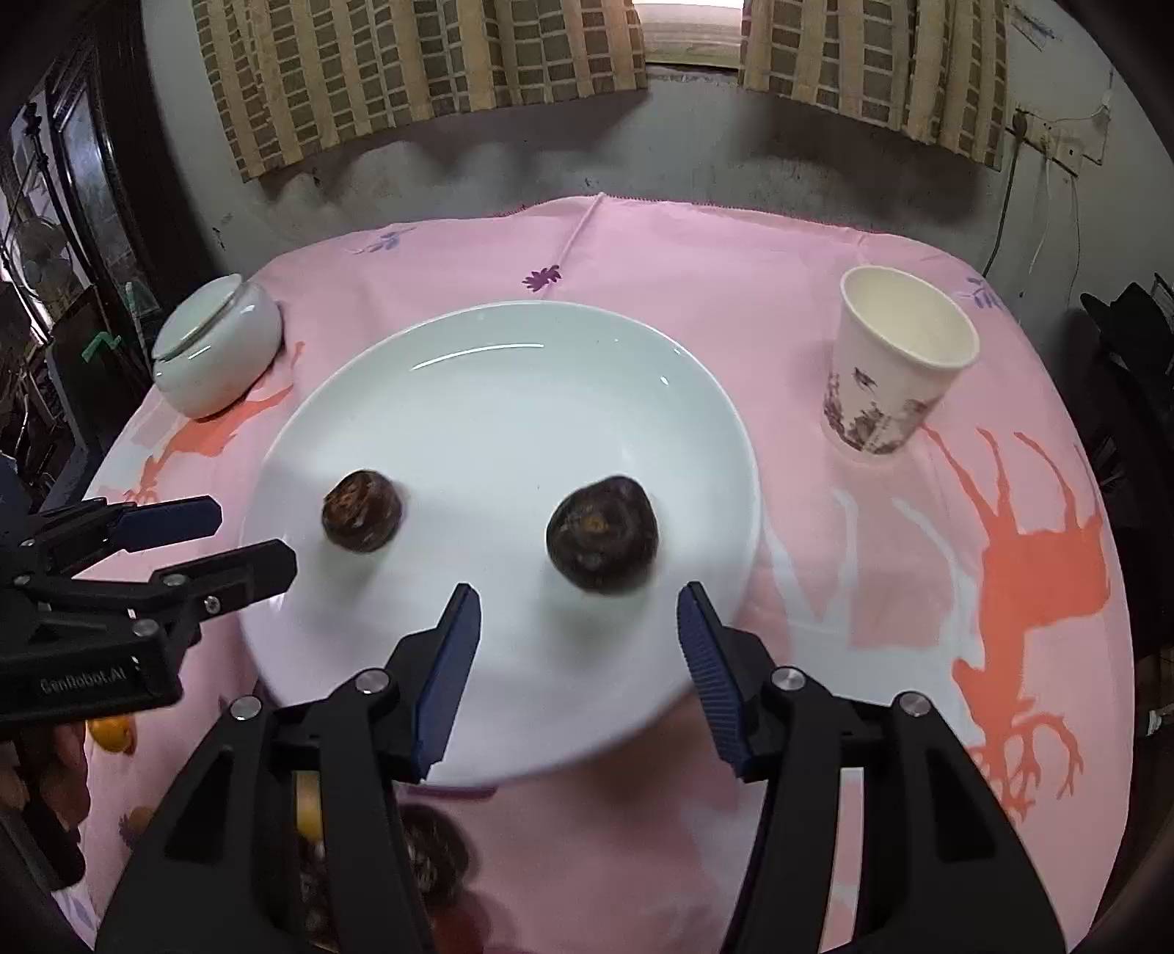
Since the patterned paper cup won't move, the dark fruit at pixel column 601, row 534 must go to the right in the image to meet it.
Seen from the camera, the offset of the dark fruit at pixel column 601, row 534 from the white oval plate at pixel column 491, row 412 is 58 mm right, 59 mm down and 75 mm back.
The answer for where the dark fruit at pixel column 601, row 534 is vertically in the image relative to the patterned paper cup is down.
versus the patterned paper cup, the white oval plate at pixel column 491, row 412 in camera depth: farther
